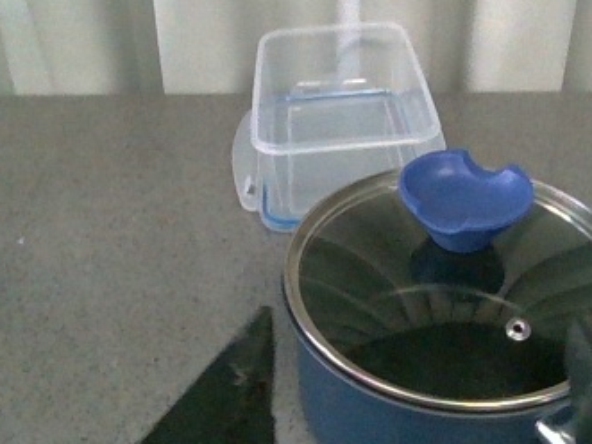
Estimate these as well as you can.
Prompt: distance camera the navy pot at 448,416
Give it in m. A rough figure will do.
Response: 0.29

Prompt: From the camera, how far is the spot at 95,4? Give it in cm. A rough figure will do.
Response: 66

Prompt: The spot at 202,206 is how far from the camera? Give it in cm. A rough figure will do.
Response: 56

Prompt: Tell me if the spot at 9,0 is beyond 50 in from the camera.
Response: no

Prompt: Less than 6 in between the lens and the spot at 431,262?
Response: no

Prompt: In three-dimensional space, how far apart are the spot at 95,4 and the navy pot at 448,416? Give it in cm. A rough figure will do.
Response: 53

